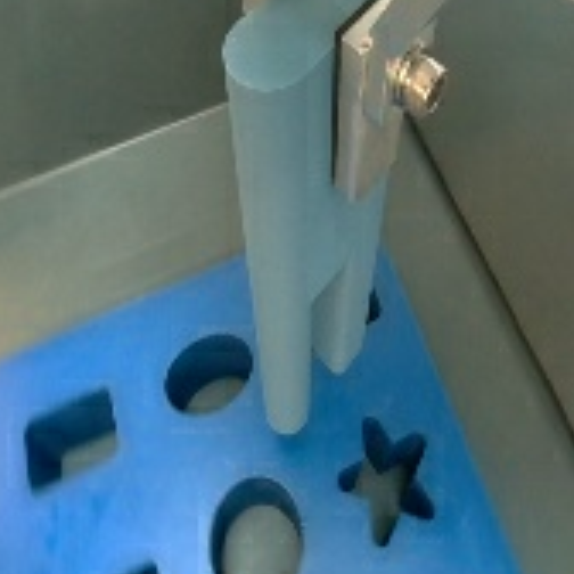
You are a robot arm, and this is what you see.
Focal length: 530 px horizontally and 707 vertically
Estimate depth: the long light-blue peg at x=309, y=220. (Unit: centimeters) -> I'd say 15.1 cm.
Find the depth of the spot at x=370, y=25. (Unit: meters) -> Close to 0.116 m.
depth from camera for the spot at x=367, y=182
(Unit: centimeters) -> Around 14.8 cm.
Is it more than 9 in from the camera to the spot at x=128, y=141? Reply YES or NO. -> YES
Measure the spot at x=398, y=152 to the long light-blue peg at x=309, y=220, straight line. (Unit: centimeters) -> It's about 26.1 cm.
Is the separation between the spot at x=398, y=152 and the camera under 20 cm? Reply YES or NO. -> NO
